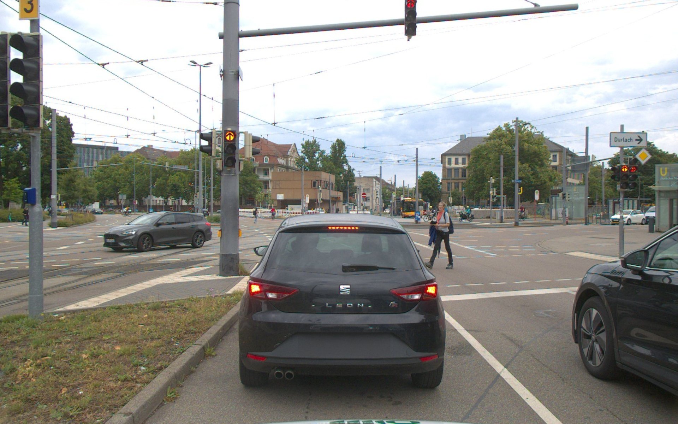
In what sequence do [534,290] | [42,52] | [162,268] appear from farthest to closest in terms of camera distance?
[162,268]
[534,290]
[42,52]

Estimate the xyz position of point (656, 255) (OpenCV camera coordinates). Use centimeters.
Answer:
(256, 37, 468)

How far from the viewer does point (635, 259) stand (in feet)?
14.9

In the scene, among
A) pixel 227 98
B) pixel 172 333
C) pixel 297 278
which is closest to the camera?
pixel 297 278

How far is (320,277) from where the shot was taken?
4320 mm

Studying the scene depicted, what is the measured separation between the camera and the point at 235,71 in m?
13.0

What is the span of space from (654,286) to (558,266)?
523 inches

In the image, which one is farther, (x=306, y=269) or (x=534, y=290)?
(x=534, y=290)

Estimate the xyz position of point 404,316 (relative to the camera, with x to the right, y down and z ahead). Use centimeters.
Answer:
(46, 78, 432)

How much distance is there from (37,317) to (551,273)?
12.0 metres

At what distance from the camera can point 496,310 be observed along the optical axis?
8881 millimetres

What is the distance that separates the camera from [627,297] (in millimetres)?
4867

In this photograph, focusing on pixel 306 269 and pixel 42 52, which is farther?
pixel 42 52

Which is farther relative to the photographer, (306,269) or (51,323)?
(51,323)

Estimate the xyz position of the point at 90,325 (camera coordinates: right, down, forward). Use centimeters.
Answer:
(-309, 136, 694)

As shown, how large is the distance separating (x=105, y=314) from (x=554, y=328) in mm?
5952

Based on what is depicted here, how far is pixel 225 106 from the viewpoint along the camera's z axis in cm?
1298

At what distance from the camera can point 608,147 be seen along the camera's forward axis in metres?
20.3

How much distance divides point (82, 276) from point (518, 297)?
9.81 m

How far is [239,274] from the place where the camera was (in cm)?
1296

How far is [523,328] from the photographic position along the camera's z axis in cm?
753

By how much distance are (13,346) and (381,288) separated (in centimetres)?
437

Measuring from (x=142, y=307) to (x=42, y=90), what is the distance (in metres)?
3.16
